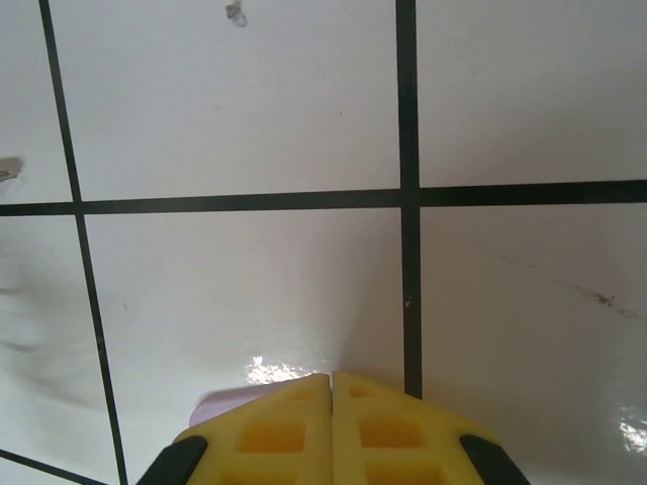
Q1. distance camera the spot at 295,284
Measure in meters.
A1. The camera is 0.097 m from the spot at 295,284.

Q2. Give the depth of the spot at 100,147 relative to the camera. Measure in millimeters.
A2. Around 112 mm.

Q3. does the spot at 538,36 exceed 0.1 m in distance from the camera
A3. No

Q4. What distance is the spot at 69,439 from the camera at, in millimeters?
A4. Roughly 144 mm from the viewpoint.

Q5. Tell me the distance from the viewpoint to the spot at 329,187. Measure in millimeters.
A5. It's about 89 mm away.

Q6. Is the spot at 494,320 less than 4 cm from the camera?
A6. No

